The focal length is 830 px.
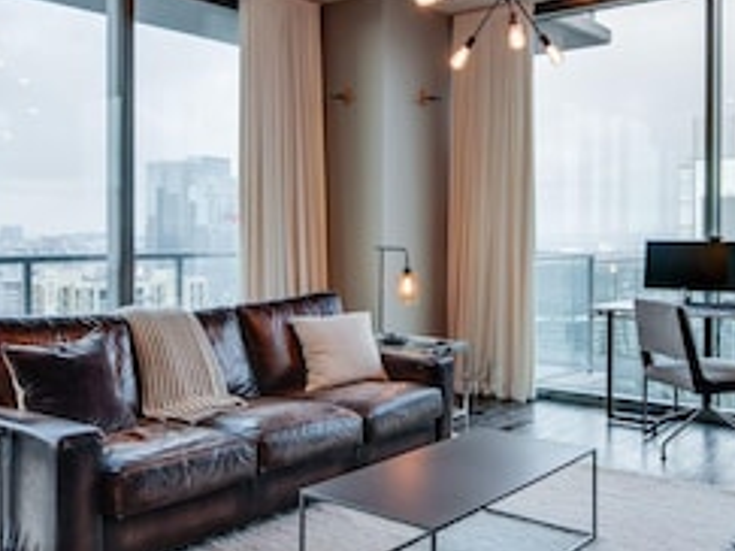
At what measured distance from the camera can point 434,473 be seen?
2961 mm

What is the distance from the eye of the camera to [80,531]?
2.88 metres

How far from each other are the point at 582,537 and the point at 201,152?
11.2 ft

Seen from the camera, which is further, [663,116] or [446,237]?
[446,237]

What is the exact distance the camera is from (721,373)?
14.1 feet

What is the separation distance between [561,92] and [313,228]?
2.03 m

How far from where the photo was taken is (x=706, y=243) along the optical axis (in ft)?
15.8

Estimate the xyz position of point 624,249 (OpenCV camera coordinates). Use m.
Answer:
(1.80, -0.18, 5.56)

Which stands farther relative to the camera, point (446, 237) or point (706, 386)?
point (446, 237)

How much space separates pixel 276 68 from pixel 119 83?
3.51 feet

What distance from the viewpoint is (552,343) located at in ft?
19.5

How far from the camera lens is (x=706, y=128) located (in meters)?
5.00

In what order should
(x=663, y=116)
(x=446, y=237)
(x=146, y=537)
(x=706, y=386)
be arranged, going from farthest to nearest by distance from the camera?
1. (x=446, y=237)
2. (x=663, y=116)
3. (x=706, y=386)
4. (x=146, y=537)

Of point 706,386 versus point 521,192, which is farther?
point 521,192

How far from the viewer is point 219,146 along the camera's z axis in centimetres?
547

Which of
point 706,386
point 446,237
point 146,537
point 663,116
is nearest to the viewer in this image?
point 146,537

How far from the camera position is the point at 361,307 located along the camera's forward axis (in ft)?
18.9

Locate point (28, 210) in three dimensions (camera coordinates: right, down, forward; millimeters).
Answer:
(-1790, -362, 4669)

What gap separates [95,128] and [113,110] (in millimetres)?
145

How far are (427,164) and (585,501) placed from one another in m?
3.04

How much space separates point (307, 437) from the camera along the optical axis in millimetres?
3556

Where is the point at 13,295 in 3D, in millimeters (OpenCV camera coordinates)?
(-1883, 95, 4730)

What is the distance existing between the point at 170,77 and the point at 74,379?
2536 millimetres
